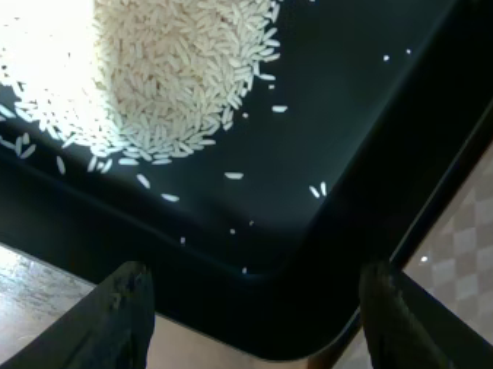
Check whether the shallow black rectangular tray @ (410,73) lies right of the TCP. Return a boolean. true
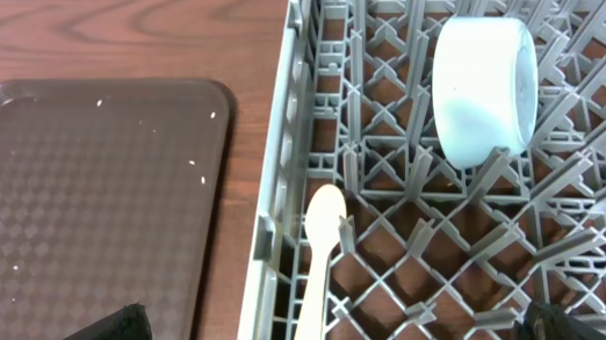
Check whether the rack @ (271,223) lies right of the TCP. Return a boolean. false
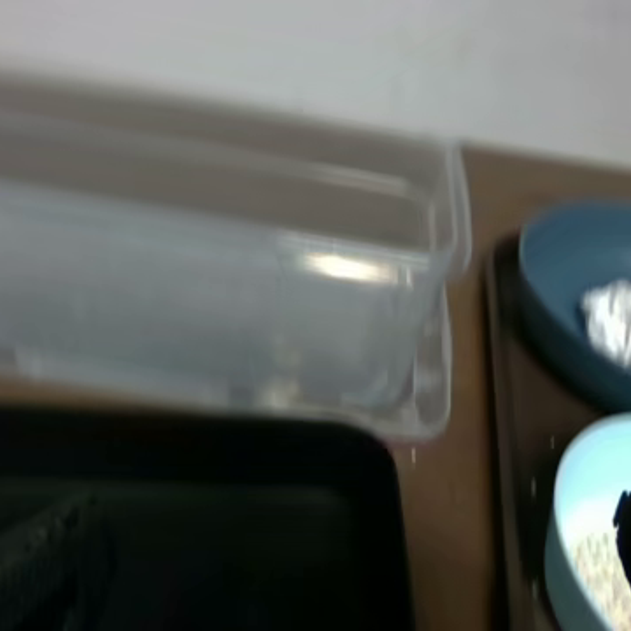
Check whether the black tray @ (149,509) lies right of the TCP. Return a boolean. false
